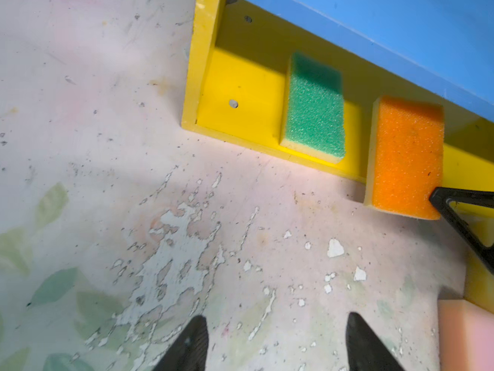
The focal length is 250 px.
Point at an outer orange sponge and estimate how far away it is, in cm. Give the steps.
Pixel: (407, 124)
Opposite edges: (401, 214), (411, 101)
Span in pixels = √((411 - 401)² + (214 - 101)²) = 113 px
Real span ≈ 10.7 cm
Depth = focal length × real span / span in pixels = 250 × 10.7 / 113 = 23.7 cm
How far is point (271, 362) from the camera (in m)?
0.201
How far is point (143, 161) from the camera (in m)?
0.220
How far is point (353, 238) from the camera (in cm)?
27.5
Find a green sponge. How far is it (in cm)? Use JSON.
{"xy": [312, 124], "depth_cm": 26.6}
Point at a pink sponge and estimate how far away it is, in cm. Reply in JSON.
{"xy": [485, 348], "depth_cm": 25.0}
